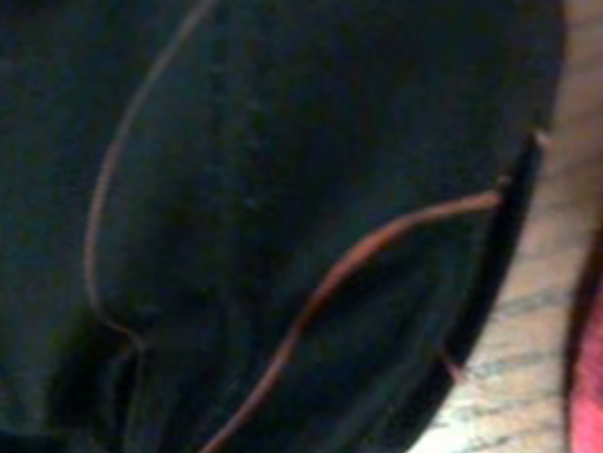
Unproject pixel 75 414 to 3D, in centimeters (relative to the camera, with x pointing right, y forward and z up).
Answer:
(-2.7, 8.6, -2.2)

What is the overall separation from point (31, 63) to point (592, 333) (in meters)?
0.065

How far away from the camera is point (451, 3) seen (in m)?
0.075

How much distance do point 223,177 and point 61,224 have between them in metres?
0.018

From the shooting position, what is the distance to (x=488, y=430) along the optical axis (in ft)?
0.308

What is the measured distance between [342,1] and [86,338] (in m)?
0.045

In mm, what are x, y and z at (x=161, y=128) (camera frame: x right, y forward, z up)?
(-15, 77, 10)

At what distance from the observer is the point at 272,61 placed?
74 millimetres

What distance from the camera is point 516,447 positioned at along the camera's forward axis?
0.095 meters

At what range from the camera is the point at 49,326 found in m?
0.082

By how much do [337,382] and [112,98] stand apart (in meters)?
0.039

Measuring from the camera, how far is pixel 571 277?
0.087 metres

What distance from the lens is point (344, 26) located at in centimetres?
7.4

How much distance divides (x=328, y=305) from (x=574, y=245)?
1.07 inches

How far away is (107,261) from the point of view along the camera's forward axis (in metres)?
0.081

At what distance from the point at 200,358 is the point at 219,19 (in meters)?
0.037

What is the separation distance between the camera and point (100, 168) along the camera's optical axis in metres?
0.078

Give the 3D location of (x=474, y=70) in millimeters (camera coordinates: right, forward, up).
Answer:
(17, 77, 15)
